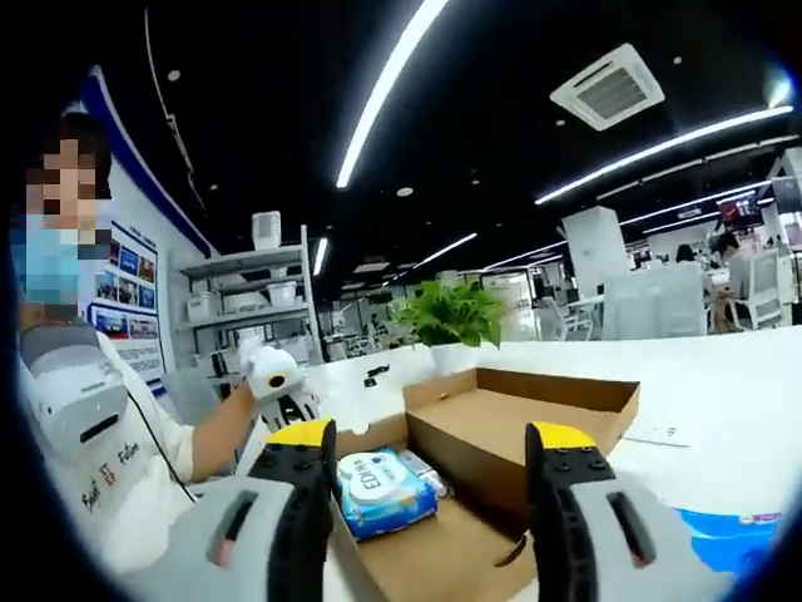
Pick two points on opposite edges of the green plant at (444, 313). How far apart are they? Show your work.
Actual span ≈ 33.9 cm
Edge pixels: (396, 311), (499, 316)
Apparent span = √((499 − 396)² + (316 − 311)²) = 103 px
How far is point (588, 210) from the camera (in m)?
4.592
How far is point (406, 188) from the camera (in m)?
3.338
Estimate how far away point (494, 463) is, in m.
0.222
